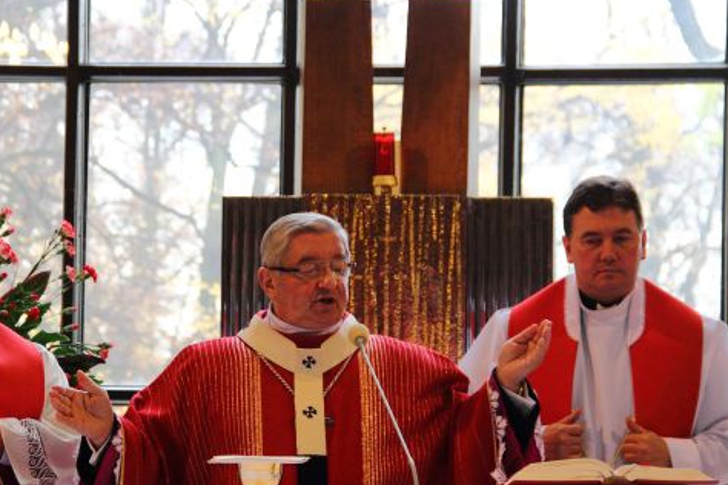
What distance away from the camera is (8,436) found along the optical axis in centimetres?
905

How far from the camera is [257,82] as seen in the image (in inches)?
538

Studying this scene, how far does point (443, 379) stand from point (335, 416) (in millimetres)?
379

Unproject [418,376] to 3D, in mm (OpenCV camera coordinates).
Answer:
(177, 436, 8889)

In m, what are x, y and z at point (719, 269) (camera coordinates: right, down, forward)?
(1.70, 0.13, 13.12)

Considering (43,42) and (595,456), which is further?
(43,42)

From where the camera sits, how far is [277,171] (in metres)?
13.5

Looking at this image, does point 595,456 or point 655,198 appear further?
point 655,198

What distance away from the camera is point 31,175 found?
1372cm

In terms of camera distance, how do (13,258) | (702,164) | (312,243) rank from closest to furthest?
1. (312,243)
2. (13,258)
3. (702,164)

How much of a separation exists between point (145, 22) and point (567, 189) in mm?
2311

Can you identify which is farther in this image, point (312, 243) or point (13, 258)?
point (13, 258)

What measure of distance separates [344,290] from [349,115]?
2.33m

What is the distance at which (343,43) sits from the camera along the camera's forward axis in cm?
1110

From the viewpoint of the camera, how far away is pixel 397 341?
359 inches

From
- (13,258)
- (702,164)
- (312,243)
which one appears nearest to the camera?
(312,243)

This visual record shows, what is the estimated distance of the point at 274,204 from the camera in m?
10.9

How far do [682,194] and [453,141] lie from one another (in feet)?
8.71

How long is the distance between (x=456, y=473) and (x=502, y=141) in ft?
16.8

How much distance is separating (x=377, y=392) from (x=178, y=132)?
5.13 metres

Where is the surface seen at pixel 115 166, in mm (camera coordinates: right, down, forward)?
(-1245, -382, 13741)

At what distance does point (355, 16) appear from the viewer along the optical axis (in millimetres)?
11117

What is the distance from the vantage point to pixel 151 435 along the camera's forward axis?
333 inches
